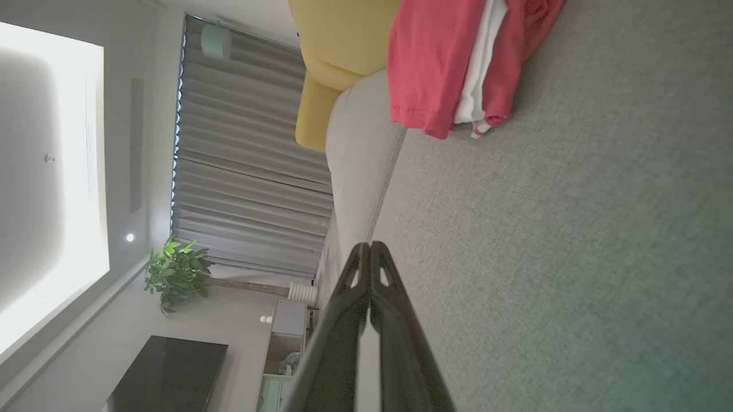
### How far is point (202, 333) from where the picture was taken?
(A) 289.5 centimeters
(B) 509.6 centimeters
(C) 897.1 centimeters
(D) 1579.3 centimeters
A

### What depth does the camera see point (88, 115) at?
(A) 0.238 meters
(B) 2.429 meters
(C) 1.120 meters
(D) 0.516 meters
B

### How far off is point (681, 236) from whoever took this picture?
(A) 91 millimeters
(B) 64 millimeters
A

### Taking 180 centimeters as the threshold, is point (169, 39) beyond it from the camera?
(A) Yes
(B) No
A

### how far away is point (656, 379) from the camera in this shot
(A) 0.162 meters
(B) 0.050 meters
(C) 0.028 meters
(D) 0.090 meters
D

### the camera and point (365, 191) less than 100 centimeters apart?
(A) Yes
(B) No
A

